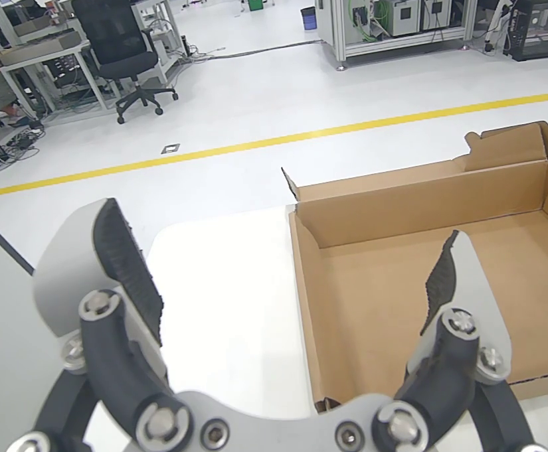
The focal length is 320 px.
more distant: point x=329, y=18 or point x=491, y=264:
point x=329, y=18
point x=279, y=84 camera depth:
2.90 metres
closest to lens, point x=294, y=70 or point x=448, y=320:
point x=448, y=320
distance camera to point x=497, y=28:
2.69 metres
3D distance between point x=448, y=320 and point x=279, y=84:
3.12 metres
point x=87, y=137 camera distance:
2.89 metres
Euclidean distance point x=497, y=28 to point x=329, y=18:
1.56 metres
